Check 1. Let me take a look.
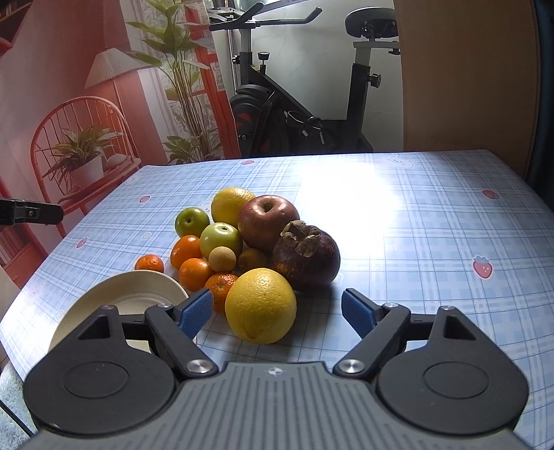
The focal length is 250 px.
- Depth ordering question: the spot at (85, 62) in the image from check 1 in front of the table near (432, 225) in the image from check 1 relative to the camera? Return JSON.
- {"estimate": false}
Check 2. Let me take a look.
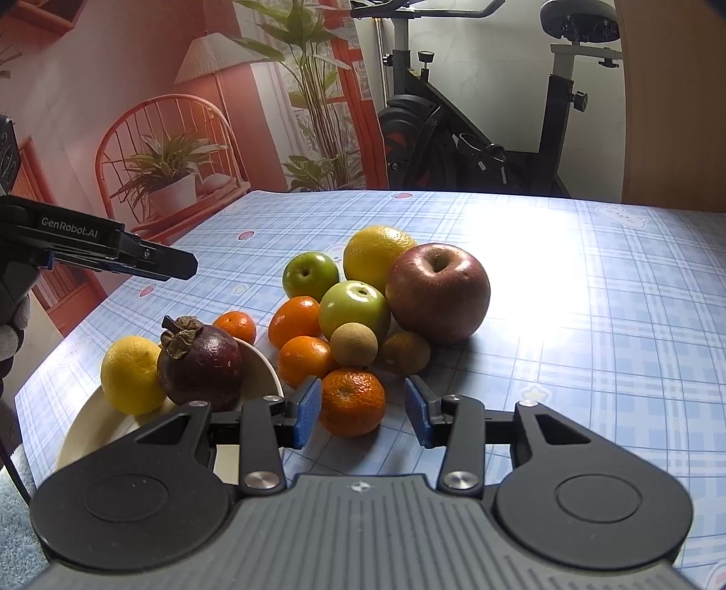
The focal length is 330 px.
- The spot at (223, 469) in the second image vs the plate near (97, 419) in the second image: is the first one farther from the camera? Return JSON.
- {"estimate": false}
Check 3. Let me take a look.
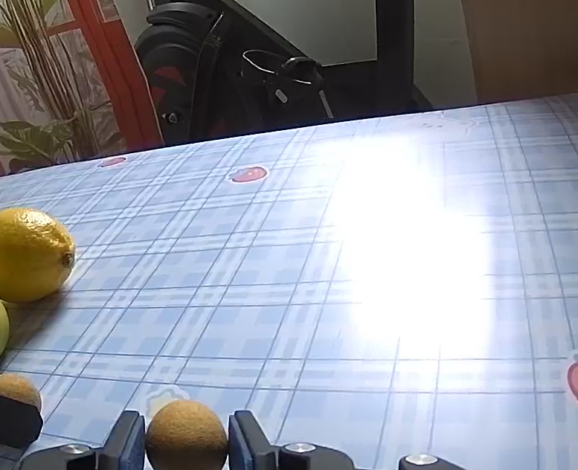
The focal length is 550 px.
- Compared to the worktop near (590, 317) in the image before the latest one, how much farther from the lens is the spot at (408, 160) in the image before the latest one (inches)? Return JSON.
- {"estimate_in": 38.5}
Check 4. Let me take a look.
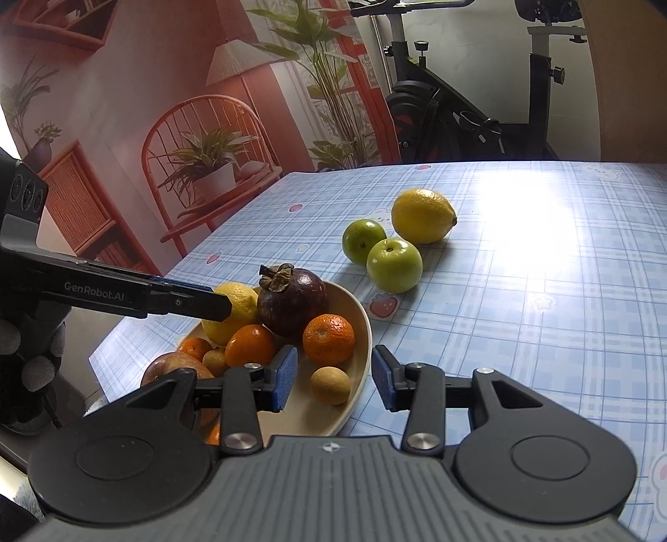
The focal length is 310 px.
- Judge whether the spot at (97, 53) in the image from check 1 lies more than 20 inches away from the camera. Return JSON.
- {"estimate": true}
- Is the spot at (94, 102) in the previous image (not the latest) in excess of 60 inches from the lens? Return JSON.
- {"estimate": false}
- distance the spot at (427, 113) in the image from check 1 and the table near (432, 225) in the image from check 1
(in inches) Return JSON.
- {"estimate_in": 13.5}
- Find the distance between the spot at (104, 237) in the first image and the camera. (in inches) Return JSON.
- {"estimate_in": 15.6}
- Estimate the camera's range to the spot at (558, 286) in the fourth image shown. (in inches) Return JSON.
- {"estimate_in": 7.9}
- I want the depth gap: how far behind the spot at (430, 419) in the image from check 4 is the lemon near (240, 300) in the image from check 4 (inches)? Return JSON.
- {"estimate_in": 7.5}
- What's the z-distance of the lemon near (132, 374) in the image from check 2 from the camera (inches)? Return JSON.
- {"estimate_in": 7.2}
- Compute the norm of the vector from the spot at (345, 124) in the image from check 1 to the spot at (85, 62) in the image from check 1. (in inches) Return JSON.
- {"estimate_in": 40.7}
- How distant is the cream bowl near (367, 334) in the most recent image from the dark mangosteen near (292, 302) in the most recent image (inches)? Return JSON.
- {"estimate_in": 2.5}
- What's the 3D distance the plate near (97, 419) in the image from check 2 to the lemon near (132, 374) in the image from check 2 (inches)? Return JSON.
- {"estimate_in": 2.9}
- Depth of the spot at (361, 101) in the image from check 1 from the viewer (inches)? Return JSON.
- {"estimate_in": 32.9}
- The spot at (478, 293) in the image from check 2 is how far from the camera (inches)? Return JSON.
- {"estimate_in": 7.1}
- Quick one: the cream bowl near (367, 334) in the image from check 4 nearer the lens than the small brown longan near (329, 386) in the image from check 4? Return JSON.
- {"estimate": false}
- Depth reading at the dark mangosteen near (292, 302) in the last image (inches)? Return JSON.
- {"estimate_in": 9.2}
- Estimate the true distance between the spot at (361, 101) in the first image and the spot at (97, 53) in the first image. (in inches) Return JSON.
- {"estimate_in": 39.5}
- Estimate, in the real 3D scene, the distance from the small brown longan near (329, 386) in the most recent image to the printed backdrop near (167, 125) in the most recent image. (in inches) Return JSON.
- {"estimate_in": 37.3}
